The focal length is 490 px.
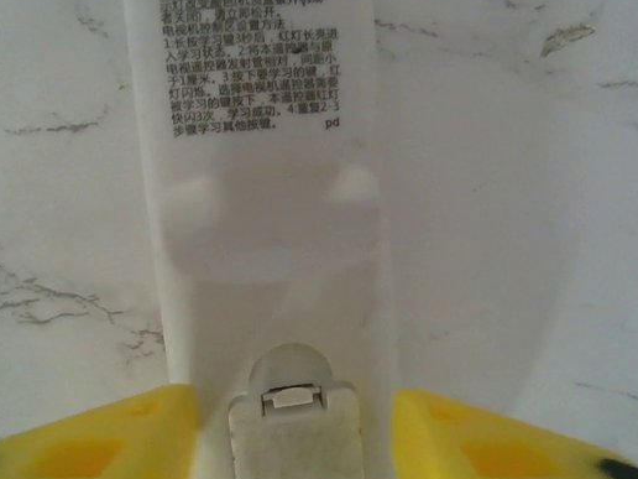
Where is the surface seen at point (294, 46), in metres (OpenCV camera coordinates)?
(-0.005, -0.036, 0.090)

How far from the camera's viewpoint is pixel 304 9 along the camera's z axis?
90mm

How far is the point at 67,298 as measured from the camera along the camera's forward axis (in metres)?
0.106

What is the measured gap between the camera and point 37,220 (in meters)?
0.103

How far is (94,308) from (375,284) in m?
0.063

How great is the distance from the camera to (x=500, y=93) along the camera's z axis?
0.118 m

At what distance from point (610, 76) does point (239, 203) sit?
3.87 inches

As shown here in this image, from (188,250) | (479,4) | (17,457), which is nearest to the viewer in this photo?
(17,457)

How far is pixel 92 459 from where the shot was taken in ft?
0.231

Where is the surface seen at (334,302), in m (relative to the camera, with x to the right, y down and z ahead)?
(0.003, 0.012, 0.097)

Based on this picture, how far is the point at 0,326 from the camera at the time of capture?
105 millimetres

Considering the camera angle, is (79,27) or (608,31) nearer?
(79,27)

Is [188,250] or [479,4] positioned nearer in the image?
[188,250]

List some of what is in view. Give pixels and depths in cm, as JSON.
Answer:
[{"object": "grey-veined white marble tabletop", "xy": [21, 171], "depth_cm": 10.1}]

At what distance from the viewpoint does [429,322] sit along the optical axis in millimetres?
122

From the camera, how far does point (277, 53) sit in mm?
90

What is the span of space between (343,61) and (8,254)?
83 mm

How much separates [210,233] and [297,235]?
0.016m
